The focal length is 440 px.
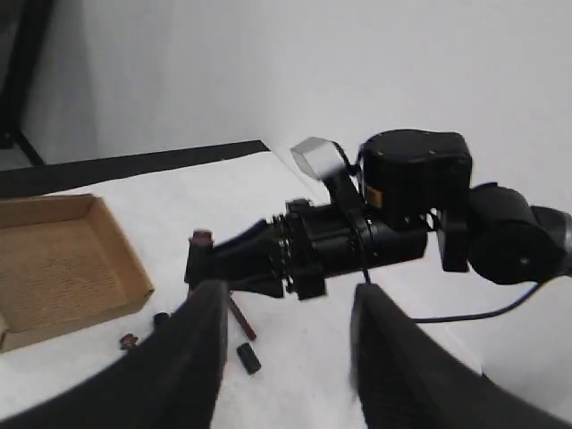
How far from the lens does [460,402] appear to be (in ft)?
0.218

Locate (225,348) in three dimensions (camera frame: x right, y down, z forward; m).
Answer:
(-0.016, 0.040, 0.116)

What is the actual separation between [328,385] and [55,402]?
0.577 metres

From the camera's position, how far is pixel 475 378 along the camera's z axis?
75mm

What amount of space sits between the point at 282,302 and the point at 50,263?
31.2 centimetres

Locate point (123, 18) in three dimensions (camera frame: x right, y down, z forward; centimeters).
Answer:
(-41.8, -45.4, 114.1)

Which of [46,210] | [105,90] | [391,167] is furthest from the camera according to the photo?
[105,90]

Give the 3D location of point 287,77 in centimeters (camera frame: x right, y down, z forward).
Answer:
(0.1, -24.1, 89.9)

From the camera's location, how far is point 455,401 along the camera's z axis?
67mm

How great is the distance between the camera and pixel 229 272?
1.093 ft

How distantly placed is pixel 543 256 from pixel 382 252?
0.109 m

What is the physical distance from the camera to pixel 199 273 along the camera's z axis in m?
0.331

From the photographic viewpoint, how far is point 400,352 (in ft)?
0.272

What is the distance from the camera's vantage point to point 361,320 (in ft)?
0.352

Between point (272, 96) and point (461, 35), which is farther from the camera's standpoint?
point (272, 96)

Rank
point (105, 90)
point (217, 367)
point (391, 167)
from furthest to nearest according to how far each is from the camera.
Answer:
1. point (105, 90)
2. point (391, 167)
3. point (217, 367)

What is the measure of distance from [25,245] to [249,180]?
41.5 cm

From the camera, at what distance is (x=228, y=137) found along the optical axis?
1041 mm

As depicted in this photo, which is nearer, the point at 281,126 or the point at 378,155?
the point at 378,155

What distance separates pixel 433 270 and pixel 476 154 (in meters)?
0.229

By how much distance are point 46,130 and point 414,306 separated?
136.8 centimetres

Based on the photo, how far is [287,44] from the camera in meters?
0.877
